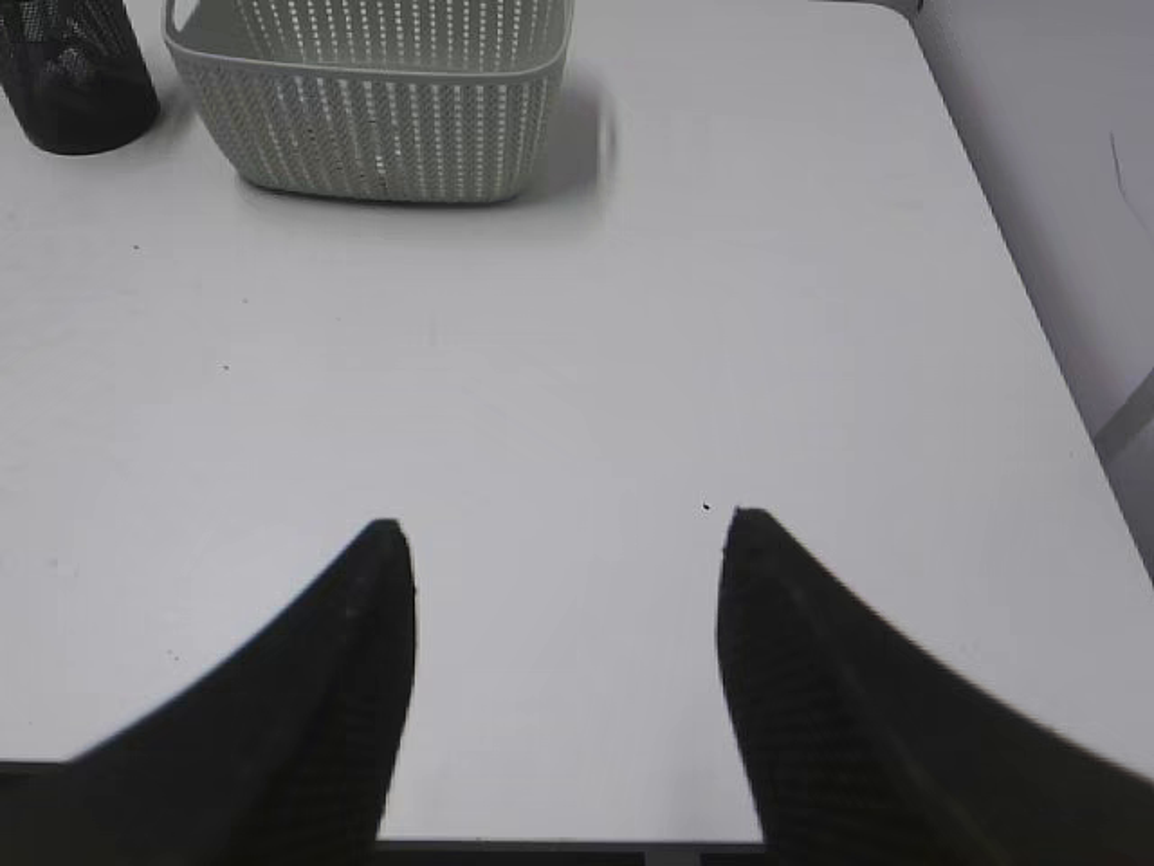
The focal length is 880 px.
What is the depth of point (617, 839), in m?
0.308
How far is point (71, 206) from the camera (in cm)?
49.0
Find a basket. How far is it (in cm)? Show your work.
Location: (386, 100)
Opposite edges: (195, 101), (554, 101)
Apparent span = 554 - 195 = 359 px
Physical span ≈ 18.3 cm
Distance from the camera = focal length × physical span / apparent span = 880 × 18.3 / 359 = 44.9 cm
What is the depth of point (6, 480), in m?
0.382
